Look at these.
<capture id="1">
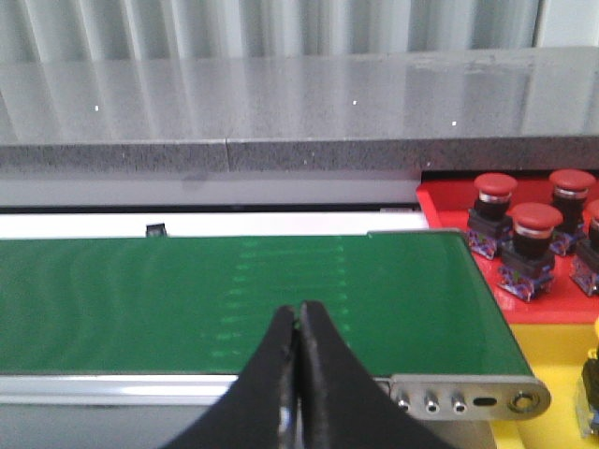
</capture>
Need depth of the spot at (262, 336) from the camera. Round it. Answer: Depth: 28 cm.
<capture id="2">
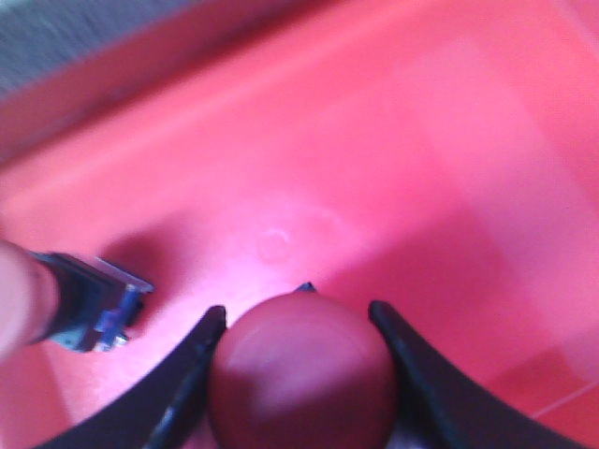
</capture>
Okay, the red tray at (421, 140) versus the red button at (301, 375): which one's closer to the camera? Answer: That would be the red button.
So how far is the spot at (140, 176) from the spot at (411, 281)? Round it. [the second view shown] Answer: approx 13 cm
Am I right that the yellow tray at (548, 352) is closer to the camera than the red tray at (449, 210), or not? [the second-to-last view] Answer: yes
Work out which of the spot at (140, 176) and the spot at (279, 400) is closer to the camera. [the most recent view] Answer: The spot at (279, 400) is nearer the lens.
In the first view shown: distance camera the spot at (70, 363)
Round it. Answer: Somewhere near 27 cm.
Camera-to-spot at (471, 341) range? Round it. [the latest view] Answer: Estimated at 19 cm.
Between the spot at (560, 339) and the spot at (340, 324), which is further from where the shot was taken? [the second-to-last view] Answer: The spot at (560, 339) sits farther back.
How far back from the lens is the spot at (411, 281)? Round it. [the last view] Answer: Around 20 cm.
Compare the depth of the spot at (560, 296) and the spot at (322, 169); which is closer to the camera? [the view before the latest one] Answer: The closer one is the spot at (560, 296).
